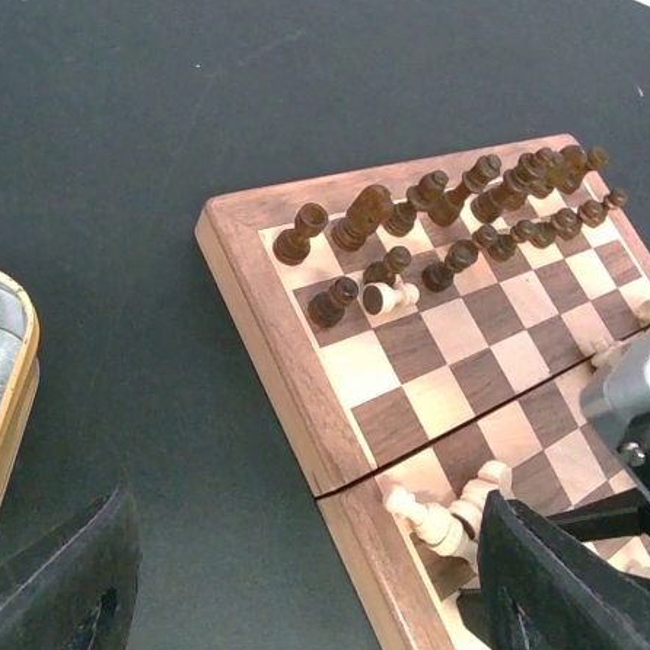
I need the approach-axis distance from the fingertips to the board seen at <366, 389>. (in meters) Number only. 0.150
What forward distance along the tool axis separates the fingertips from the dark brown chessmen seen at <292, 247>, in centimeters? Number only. 17.9
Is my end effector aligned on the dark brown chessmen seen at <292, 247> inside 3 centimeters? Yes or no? yes
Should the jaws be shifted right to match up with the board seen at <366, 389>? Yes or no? yes
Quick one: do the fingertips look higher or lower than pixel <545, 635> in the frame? higher
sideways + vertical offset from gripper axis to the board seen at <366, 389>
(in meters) 0.023 right, then 0.064 down
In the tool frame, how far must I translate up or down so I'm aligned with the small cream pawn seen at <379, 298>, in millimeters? 29 down
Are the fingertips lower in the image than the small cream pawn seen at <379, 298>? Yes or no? yes
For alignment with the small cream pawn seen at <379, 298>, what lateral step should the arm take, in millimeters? 30 right
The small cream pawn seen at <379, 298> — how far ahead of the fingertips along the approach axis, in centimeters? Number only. 17.4
